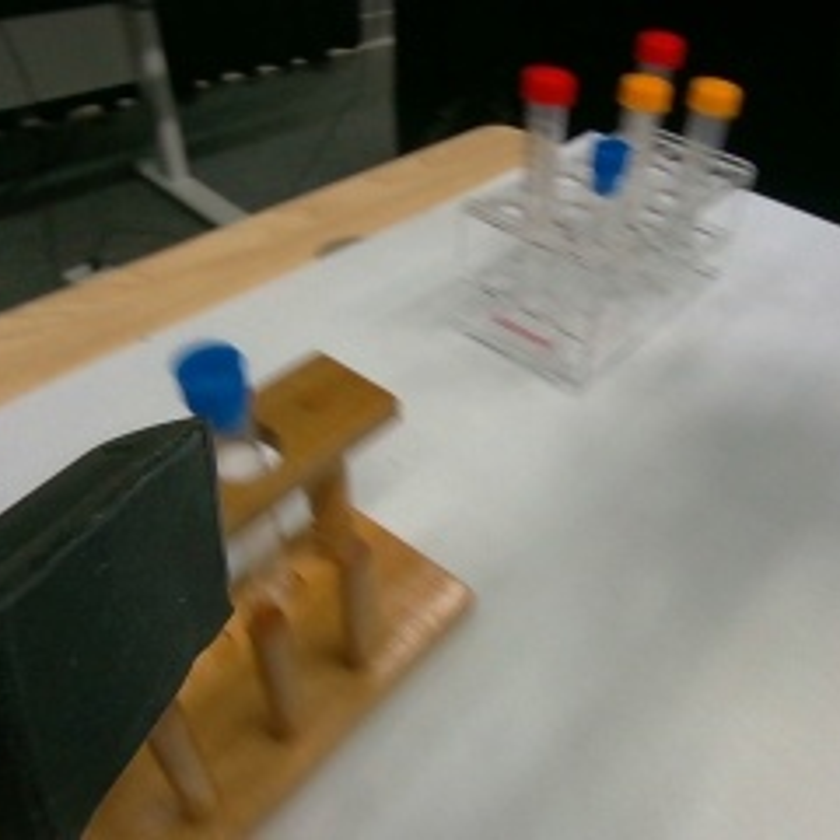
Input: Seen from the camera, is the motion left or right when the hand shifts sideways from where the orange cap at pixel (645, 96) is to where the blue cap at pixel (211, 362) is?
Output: left
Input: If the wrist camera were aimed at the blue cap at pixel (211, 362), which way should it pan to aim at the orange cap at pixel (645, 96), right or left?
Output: right
